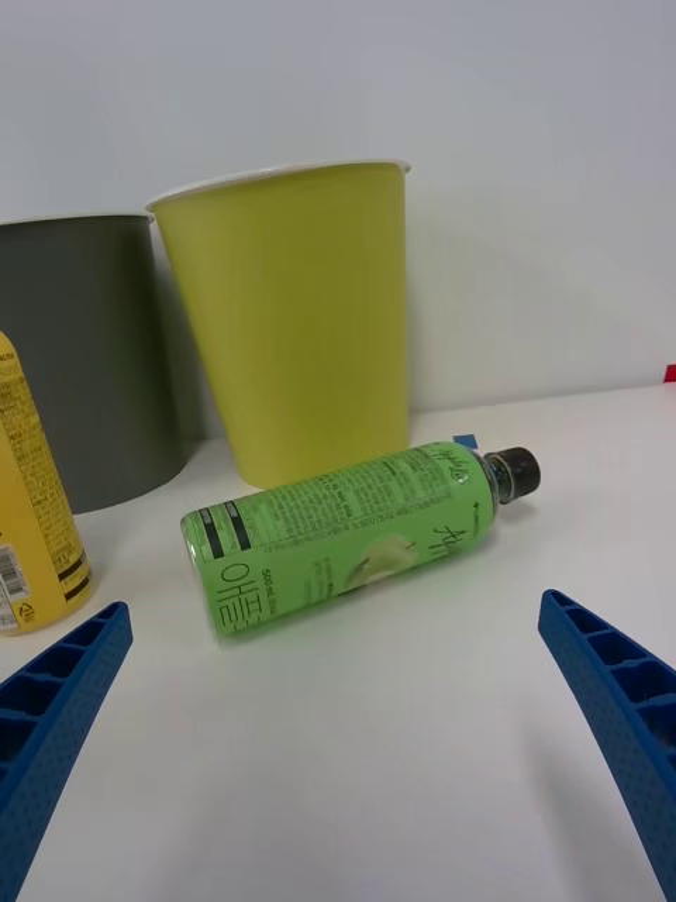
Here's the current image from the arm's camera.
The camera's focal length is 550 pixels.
Seen from the camera, of the gray bin at (83,360) and the green bottle the further one is the gray bin.
The green bottle at (354,541) and the gray bin at (83,360) sit about eleven inches from each other.
The z-distance from the camera to the light green bin at (302,326) is fifteen inches.
